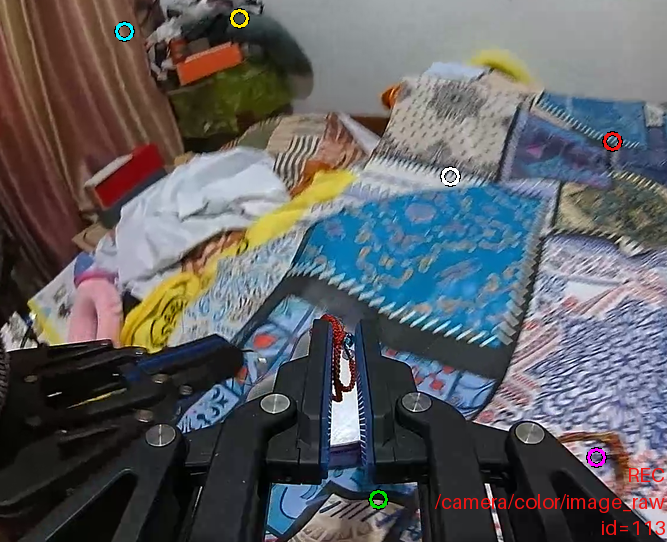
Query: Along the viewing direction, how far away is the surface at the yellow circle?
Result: 126.5 centimetres
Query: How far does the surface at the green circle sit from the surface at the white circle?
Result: 48.8 centimetres
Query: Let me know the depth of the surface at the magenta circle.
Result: 14.2 centimetres
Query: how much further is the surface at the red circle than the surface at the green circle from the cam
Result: 34.7 centimetres
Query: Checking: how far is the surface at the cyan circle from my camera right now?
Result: 128.1 centimetres
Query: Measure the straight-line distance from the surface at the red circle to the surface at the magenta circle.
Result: 63.9 centimetres
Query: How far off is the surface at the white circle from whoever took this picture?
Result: 54.2 centimetres
